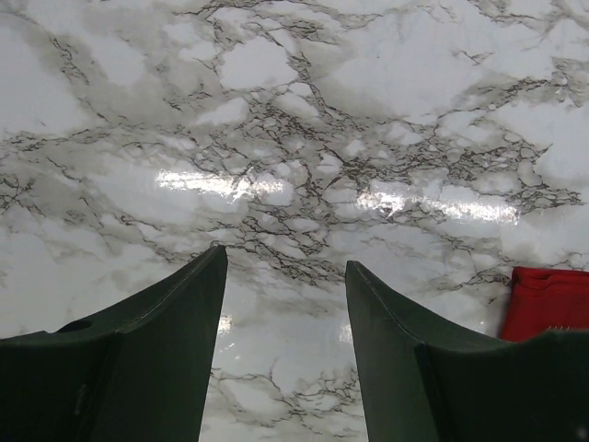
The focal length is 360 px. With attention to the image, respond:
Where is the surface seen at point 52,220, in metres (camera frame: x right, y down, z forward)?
(-0.184, -0.004, 0.270)

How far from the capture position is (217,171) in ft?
0.909

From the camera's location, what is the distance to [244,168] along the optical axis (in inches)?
10.97

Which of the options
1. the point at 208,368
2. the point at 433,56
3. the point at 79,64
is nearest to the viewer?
the point at 208,368

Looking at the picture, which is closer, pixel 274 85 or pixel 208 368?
pixel 208 368

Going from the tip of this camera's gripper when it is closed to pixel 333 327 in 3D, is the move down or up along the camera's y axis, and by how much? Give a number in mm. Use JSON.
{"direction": "down", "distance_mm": 63}

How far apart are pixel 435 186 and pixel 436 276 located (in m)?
0.074

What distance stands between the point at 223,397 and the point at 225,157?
0.190m

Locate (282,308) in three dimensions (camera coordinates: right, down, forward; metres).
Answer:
(-0.011, 0.066, 0.287)

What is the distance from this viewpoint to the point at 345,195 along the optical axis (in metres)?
0.286

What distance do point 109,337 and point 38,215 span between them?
25.4 centimetres

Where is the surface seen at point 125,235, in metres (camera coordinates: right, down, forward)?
(-0.131, 0.008, 0.274)

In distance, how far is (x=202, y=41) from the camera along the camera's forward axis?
0.271 metres

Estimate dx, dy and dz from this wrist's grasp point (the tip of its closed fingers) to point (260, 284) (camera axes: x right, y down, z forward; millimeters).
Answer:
(-22, 28, 135)

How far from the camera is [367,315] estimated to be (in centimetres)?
10.0

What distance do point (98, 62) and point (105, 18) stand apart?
3.2 centimetres

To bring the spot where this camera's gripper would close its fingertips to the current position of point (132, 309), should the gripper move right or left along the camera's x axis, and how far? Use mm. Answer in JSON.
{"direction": "left", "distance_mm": 35}

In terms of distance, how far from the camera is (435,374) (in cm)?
5.1

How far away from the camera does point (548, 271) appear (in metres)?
0.291

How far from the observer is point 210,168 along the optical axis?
27.7 cm

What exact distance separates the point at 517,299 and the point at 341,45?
0.244 meters

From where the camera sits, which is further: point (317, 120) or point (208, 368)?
point (317, 120)

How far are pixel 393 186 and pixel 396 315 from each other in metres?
0.215

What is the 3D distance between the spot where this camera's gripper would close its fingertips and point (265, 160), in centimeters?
14.8

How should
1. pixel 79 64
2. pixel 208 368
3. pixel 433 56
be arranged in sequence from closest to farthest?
pixel 208 368 < pixel 79 64 < pixel 433 56

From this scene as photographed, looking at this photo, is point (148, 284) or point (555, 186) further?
point (555, 186)

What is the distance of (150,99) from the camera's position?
0.887 feet
